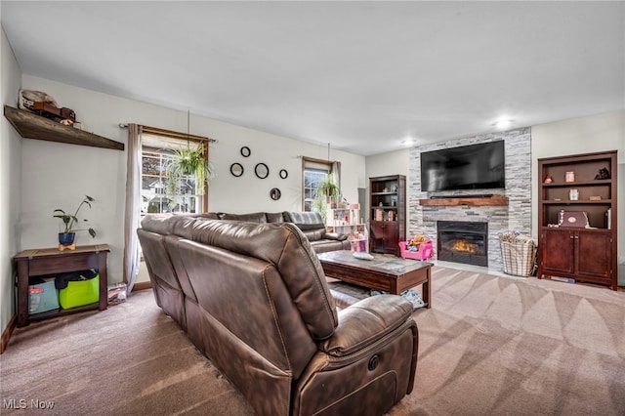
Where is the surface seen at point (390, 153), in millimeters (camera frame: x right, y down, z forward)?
(1901, -1327, 6602)

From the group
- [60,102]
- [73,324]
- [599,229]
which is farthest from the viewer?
[599,229]

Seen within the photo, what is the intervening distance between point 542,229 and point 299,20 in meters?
4.53

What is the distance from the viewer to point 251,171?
482cm

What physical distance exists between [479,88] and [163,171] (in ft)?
13.8

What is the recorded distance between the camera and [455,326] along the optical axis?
8.04 ft

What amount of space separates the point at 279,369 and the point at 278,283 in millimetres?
394

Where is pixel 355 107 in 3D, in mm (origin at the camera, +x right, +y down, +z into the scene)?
(607, -1398, 3766)

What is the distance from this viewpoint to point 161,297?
2.53 metres

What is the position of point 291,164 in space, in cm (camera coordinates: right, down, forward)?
(-43, -88, 548)

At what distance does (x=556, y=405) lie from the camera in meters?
1.48

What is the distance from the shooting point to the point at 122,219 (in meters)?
3.41

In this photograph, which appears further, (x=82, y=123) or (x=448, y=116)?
(x=448, y=116)

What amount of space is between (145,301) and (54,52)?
2618mm

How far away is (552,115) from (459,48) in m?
2.77

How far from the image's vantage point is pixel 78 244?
3.14 meters

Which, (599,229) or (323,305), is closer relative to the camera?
(323,305)

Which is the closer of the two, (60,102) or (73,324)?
(73,324)

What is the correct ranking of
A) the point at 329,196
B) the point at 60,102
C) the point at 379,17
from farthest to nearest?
1. the point at 329,196
2. the point at 60,102
3. the point at 379,17

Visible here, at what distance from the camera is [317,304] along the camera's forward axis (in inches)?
40.4

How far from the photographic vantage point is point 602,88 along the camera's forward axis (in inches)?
122

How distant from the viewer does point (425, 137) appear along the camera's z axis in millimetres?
5219

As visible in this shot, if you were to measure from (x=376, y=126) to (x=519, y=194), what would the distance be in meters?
2.70
